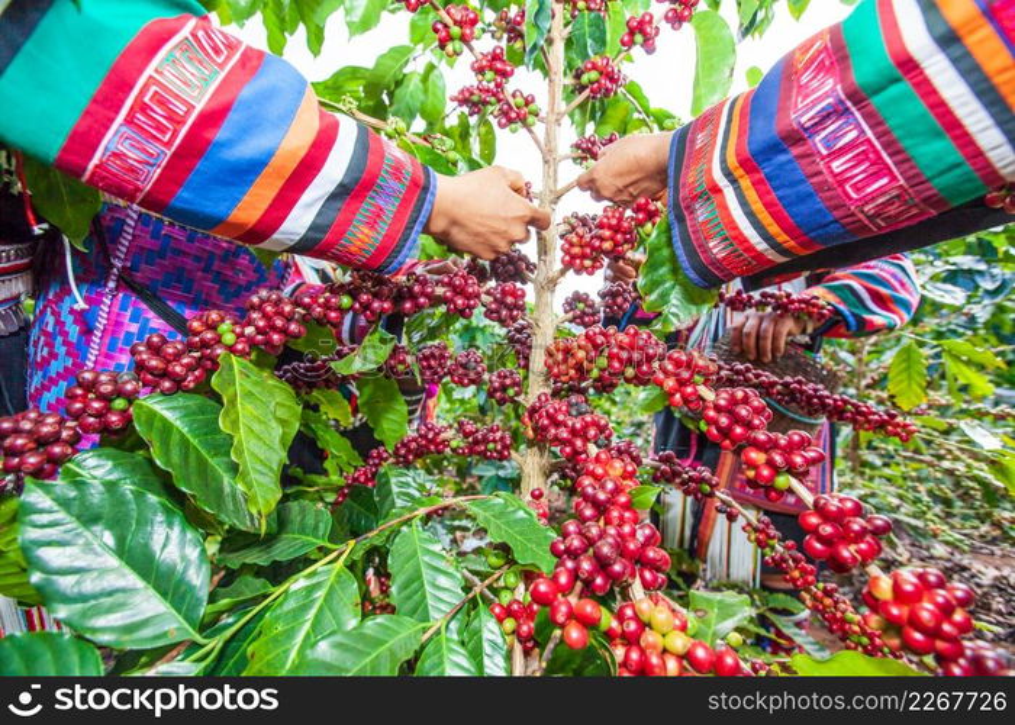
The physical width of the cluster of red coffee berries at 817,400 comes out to 37 millimeters.
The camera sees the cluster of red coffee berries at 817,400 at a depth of 691 millimeters.
